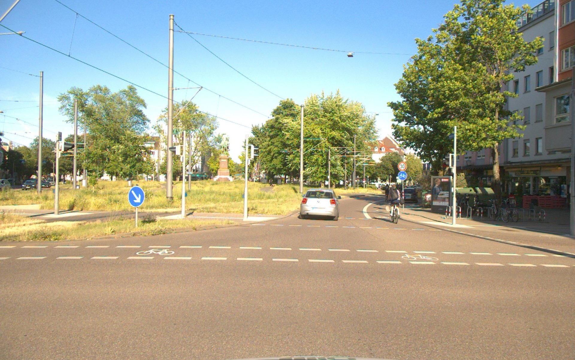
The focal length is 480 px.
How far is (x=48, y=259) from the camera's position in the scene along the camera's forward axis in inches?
361

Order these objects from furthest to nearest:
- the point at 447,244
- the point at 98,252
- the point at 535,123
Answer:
the point at 535,123
the point at 447,244
the point at 98,252

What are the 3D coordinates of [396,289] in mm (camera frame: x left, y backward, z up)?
(-1530, -7094, -1566)

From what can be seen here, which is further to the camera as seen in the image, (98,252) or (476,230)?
(476,230)

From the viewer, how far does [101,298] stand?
607 centimetres

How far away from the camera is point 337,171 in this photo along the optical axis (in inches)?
3123

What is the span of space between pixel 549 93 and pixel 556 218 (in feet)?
28.4

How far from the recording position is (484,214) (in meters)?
26.0

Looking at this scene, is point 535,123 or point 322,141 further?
point 322,141

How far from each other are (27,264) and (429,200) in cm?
3423

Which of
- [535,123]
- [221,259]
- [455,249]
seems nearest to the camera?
[221,259]

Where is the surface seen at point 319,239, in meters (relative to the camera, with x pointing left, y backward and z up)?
(-0.78, -13.67, -1.69)

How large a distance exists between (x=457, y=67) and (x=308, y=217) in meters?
14.1

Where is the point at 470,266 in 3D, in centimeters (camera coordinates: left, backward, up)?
(-348, -944, -167)

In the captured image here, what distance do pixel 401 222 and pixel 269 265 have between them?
50.5ft

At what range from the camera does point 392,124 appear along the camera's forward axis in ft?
141

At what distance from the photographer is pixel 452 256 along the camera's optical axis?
10.8m

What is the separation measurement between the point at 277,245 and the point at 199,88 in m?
19.8

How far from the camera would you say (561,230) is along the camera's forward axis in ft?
67.2

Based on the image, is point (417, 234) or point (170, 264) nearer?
point (170, 264)

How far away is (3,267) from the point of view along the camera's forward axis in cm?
833

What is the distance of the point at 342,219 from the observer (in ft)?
77.5

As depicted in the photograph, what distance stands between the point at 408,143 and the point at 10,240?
35.0 metres
